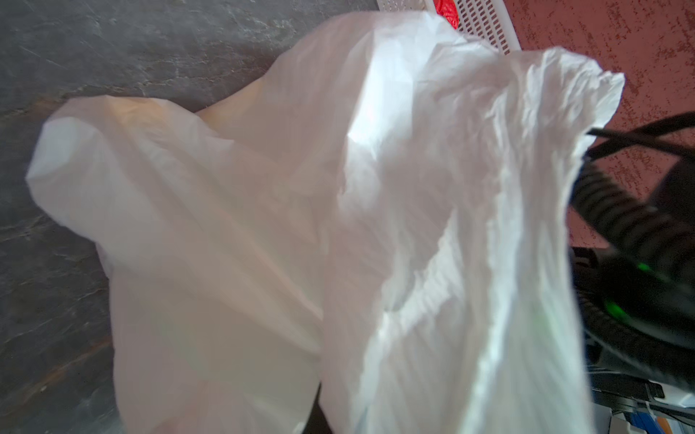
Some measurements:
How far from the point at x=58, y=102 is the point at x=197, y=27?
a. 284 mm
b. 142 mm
b
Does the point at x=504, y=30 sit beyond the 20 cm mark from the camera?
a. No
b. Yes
b
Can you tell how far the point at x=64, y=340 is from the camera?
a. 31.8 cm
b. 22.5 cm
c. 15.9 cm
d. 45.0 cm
c
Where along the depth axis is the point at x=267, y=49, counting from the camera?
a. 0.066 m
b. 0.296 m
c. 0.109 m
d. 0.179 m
b
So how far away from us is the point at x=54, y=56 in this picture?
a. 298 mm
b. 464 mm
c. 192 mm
c
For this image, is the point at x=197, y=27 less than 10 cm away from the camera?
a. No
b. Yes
a
